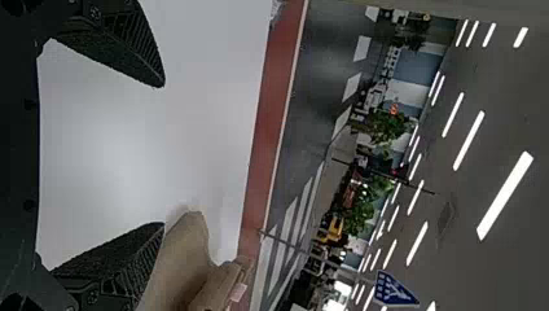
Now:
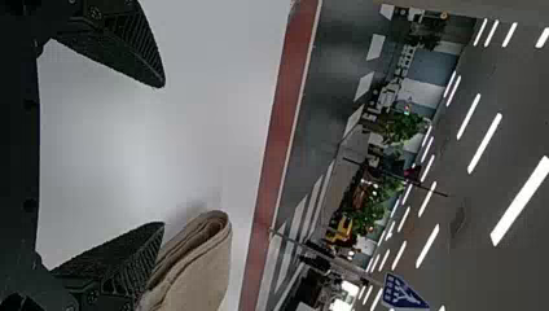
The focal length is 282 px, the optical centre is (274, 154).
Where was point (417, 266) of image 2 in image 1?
[407, 264]
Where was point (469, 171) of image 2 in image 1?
[455, 169]
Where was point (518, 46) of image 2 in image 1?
[497, 45]
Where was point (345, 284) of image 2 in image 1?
[337, 284]
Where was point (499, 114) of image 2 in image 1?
[481, 112]
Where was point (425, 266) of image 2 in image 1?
[415, 263]
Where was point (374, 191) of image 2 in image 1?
[364, 190]
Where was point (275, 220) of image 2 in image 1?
[266, 222]
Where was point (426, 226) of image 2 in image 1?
[415, 223]
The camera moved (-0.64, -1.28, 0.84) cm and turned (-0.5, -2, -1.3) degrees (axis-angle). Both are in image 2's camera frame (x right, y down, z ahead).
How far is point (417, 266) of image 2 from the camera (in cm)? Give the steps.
Same point in image 1: (407, 264)
Lens distortion: small
Without the rotation = (407, 264) rotated by (0.5, 2, 1.3) degrees = (416, 266)
Parallax in x = 416 - 417 = -1 px, too small to triangulate
Depth ~ 677.9 cm
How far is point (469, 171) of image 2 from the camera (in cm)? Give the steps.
Same point in image 1: (455, 169)
Lens distortion: small
Without the rotation = (455, 169) rotated by (0.5, 2, 1.3) degrees = (469, 171)
Parallax in x = 469 - 469 = 0 px, too small to triangulate
Depth ~ 579.1 cm
